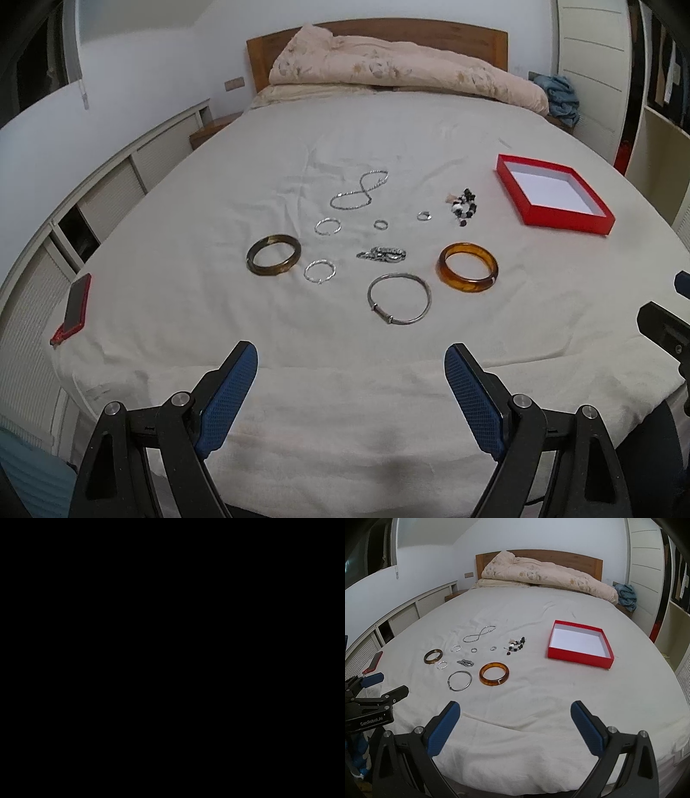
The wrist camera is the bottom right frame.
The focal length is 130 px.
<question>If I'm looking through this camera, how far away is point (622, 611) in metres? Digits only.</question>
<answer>1.259</answer>
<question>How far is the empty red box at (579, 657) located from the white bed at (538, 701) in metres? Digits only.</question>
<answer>0.177</answer>
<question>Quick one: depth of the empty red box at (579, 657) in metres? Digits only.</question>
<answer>0.343</answer>
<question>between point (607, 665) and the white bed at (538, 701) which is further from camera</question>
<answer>point (607, 665)</answer>
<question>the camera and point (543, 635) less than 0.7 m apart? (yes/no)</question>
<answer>Yes</answer>
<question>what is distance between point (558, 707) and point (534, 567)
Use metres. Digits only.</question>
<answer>1.606</answer>
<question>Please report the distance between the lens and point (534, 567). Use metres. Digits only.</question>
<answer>1.281</answer>
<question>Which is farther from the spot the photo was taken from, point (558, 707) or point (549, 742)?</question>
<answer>point (558, 707)</answer>
